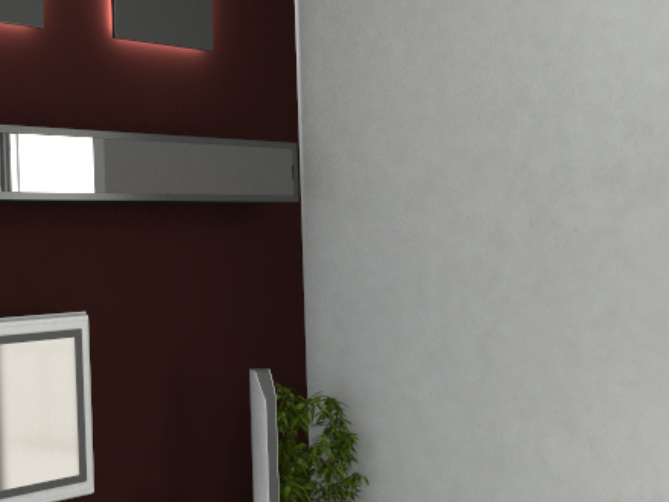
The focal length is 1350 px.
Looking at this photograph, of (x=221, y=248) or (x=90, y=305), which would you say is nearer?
(x=90, y=305)

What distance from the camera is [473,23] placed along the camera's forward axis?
22.1 feet

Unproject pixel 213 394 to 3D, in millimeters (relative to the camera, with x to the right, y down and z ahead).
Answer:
(-613, 727, 6797)

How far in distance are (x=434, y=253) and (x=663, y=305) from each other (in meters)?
1.25

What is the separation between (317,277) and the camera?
7.35m

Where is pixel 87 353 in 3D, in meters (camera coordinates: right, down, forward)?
(-1.08, 0.45, 5.86)

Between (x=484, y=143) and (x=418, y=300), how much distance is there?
878 mm

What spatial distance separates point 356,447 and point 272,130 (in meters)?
1.76

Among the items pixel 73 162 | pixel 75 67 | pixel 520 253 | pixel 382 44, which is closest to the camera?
pixel 73 162

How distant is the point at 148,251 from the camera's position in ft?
21.2

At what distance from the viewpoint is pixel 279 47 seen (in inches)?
287

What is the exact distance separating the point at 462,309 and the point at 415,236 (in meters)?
0.46

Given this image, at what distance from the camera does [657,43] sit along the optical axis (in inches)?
242

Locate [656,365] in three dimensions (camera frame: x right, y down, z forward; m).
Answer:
(1.46, 0.52, 6.19)

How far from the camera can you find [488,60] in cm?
668

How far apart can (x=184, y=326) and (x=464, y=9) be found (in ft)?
6.89

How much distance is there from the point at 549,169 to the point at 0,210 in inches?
102

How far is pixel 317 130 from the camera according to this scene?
733 centimetres

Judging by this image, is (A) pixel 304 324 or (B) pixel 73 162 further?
(A) pixel 304 324

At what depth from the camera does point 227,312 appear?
690 centimetres

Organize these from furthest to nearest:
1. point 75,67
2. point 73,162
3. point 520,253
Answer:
point 520,253
point 75,67
point 73,162

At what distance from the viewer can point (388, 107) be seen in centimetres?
704

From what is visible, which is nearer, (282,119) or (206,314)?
(206,314)
